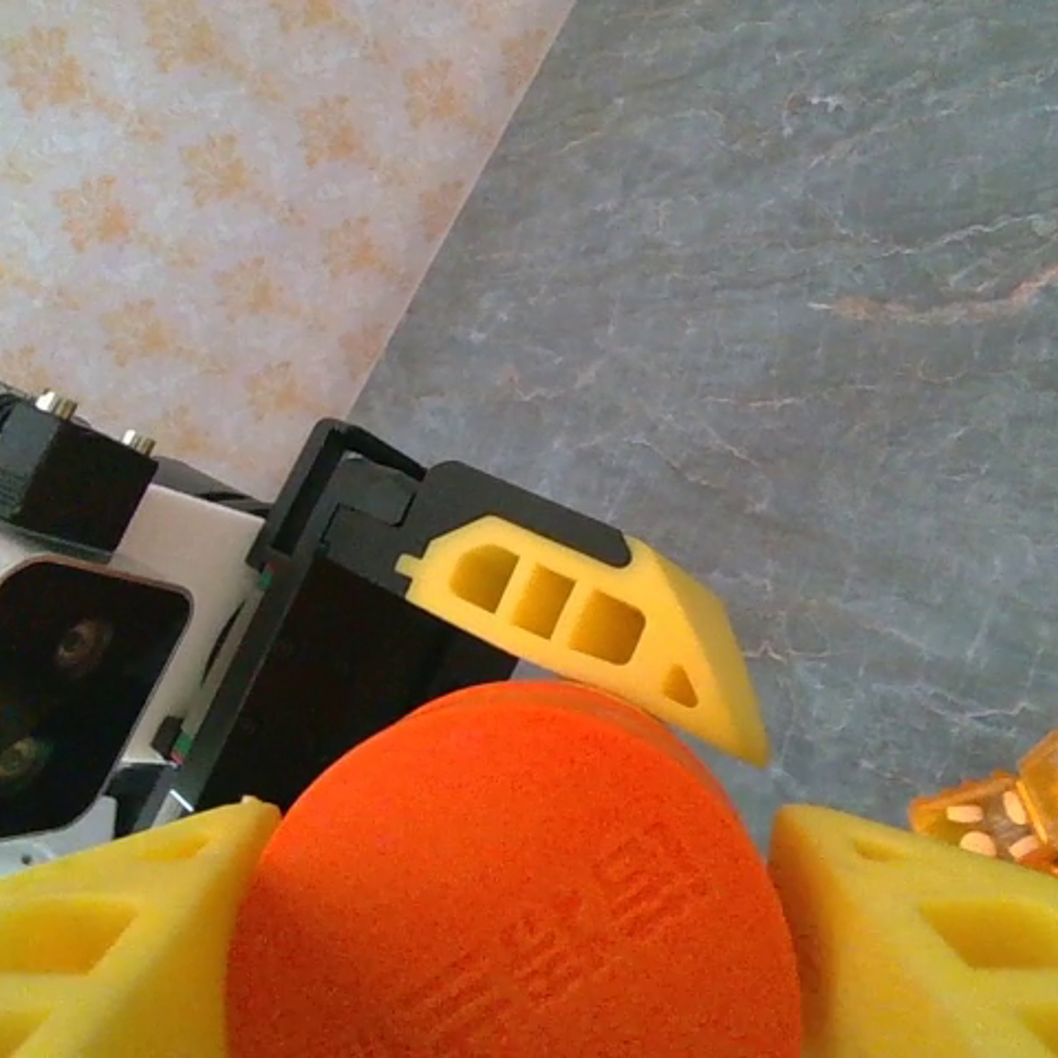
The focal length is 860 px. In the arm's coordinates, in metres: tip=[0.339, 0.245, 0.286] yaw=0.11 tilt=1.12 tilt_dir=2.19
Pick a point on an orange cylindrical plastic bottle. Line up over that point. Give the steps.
Orange cylindrical plastic bottle: pixel (521, 876)
Where the gripper would land: (530, 845)
Offset right in the picture ≈ 0.015 m
Offset up in the picture ≈ -0.005 m
Picture right, in the arm's axes = (cos(yaw), sin(yaw)) = (cos(0.11), sin(0.11)) = (0.994, 0.110)
Picture up, in the arm's axes = (-sin(yaw), cos(yaw)) = (-0.110, 0.994)
Move = offset right × picture right + offset up × picture up = 0.015 × (0.994, 0.110) + (-0.005) × (-0.110, 0.994) = (0.015, -0.003) m
New position = tip + move = (0.339, 0.245) + (0.015, -0.003) = (0.354, 0.242) m
Length of the move = √(0.015² + (-0.003)²) = 0.015 m
Lined up already (within 0.02 m)? 0.015 < 0.02, so yes
